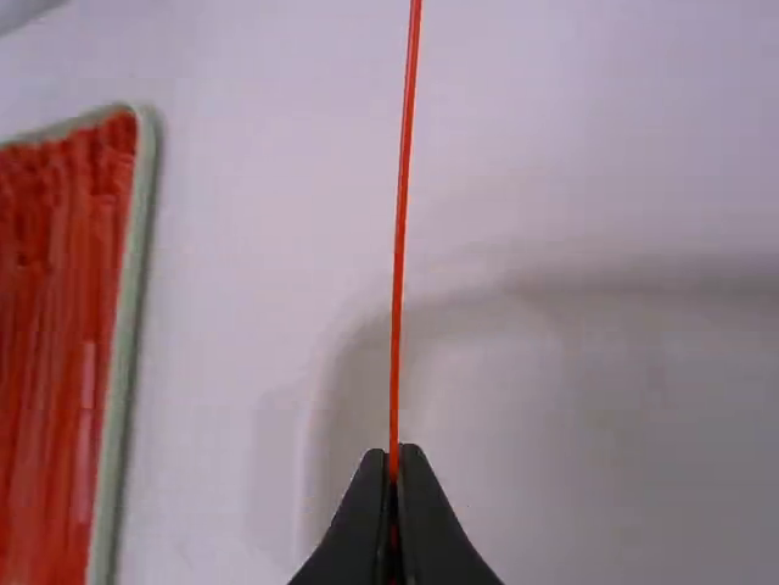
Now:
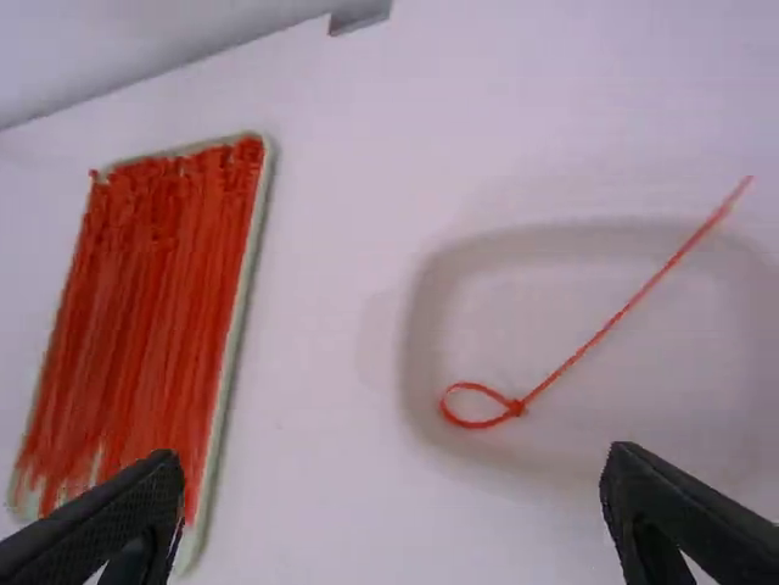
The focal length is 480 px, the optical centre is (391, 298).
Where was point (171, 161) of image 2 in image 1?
[36, 149]
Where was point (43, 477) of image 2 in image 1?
out of view
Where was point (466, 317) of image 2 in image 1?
[433, 414]
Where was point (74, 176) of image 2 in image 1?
out of view
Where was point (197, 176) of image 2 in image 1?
[66, 171]
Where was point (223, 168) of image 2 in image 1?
[93, 161]
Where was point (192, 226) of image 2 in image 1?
[62, 245]
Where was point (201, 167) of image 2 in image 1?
[69, 158]
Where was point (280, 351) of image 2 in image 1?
[176, 438]
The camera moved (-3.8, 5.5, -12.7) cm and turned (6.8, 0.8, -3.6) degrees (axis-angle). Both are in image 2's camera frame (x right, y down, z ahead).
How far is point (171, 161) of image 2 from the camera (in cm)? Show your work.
Match in image 1: (36, 149)
Lens distortion: small
With the camera's turn undone = (36, 149) rotated by (-6.8, -0.8, 3.6) degrees = (45, 187)
Parallax in x = 45 − 171 = -126 px
Pixels from centre = 45 − 391 = -346 px
Depth = (focal length × move right − pixels from centre × move ahead) ÷ parallax = (480 × (-3.8) − (-346) × (-12.7)) ÷ (-126) = (-1824 − 4394.2) ÷ (-126) = -6218.2 ÷ (-126) = 49.4 cm
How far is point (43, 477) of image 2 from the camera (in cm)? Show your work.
Match in image 1: out of view, so can't triangulate
Depth ≈ 45.4 cm
